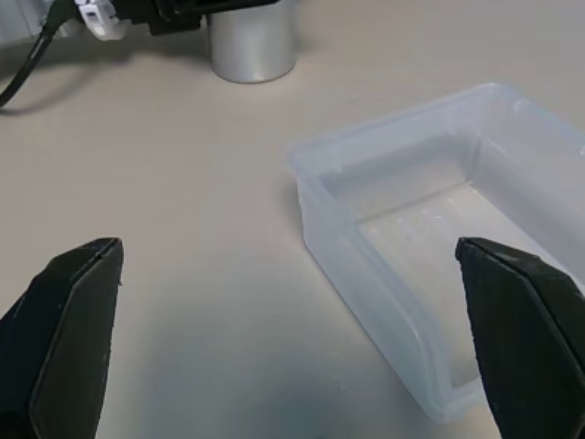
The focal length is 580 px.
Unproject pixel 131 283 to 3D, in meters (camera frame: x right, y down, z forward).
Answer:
(-0.064, 0.026, 0.228)

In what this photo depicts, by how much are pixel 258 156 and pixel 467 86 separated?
13.0cm

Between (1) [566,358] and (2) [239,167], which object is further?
(2) [239,167]

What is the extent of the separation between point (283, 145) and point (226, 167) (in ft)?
0.107

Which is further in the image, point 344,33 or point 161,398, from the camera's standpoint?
point 344,33

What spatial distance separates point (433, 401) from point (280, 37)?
23.4 centimetres

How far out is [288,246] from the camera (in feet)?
0.795

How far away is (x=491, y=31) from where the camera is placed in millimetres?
384

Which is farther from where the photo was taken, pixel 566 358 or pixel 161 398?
pixel 161 398

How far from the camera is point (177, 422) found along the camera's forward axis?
7.17 inches

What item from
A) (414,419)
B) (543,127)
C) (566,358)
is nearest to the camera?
(566,358)

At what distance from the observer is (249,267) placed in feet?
0.766

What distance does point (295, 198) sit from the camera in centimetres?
26.5

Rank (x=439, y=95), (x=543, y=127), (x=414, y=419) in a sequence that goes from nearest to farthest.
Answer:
(x=414, y=419)
(x=543, y=127)
(x=439, y=95)

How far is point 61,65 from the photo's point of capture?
1.237 feet

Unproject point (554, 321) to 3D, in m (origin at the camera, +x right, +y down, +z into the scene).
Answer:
(0.041, 0.016, 0.095)

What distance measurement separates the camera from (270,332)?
0.686 feet

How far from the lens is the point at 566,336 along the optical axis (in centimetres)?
9.1

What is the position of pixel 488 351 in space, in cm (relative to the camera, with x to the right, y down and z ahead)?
(3.7, 2.5, 11.2)

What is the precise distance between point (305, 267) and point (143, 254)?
0.068 meters

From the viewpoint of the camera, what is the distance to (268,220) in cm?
25.5

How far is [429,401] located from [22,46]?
1.171 ft

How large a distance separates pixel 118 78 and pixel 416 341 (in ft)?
0.862
